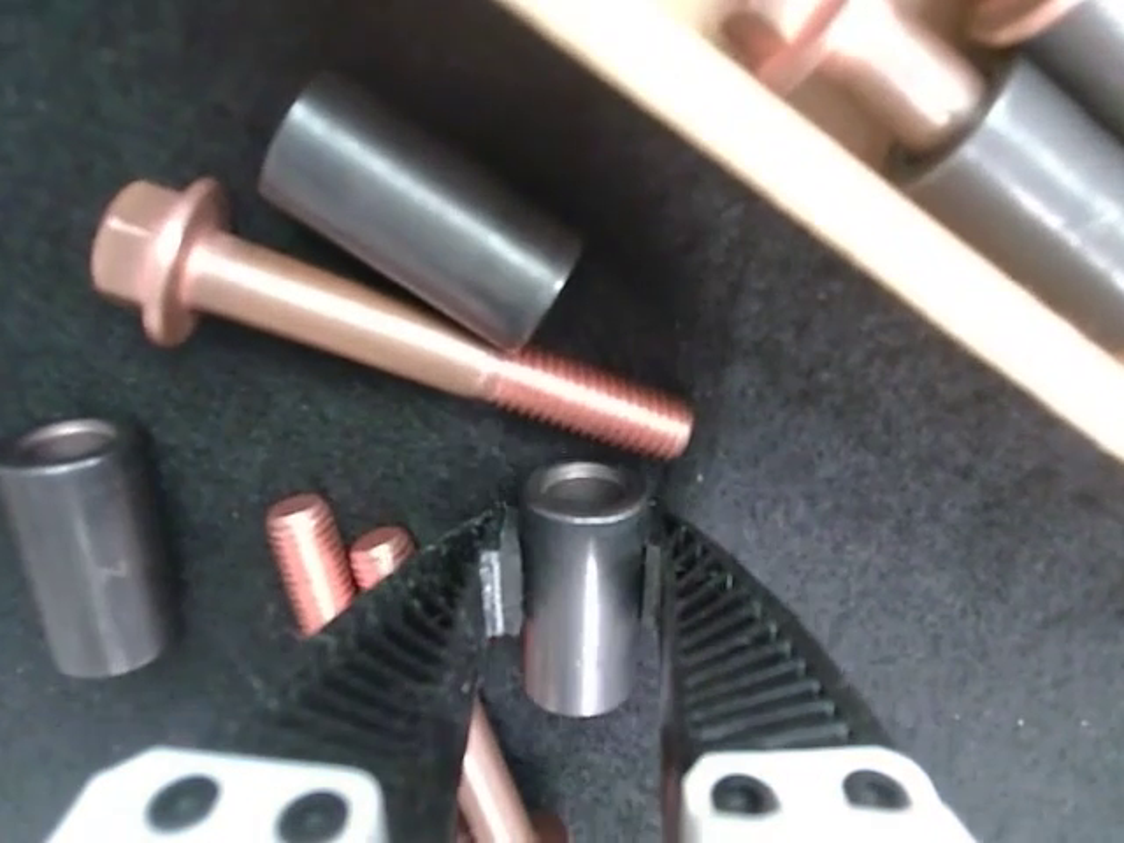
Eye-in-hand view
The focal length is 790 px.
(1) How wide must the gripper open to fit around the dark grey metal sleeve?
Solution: 2 centimetres.
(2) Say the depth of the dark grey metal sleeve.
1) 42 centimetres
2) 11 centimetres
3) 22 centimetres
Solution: 2
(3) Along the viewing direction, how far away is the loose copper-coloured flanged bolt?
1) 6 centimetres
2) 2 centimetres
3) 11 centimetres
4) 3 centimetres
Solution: 3
